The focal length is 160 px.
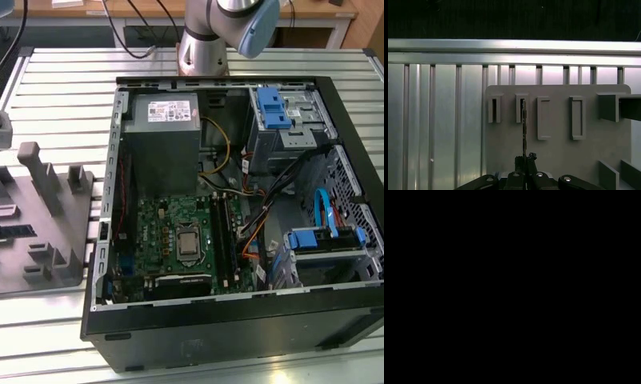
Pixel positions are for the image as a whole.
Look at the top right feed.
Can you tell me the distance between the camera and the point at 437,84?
231 millimetres

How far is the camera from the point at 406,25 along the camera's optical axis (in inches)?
41.54

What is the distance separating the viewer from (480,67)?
0.230 meters

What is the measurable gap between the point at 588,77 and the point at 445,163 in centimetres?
24.6

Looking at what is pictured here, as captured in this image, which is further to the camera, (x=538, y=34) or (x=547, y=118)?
(x=538, y=34)

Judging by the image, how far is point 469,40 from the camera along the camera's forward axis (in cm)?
22.9

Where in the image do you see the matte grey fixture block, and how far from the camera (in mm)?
(558, 154), 222 mm

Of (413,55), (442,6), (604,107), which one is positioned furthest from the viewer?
(442,6)

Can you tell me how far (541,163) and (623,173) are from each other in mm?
113

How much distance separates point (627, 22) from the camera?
1.051 metres

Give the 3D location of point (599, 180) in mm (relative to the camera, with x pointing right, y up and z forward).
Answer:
(120, -118, 218)

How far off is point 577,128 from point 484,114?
13.2 cm

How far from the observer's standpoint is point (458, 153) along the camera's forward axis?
23.2 cm

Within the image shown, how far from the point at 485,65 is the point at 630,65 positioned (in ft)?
0.699

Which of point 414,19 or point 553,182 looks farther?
point 414,19

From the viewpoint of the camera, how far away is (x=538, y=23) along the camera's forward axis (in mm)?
1046

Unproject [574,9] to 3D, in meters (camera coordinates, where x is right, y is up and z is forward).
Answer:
(0.413, 0.590, 1.047)

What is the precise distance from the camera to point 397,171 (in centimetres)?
23.4
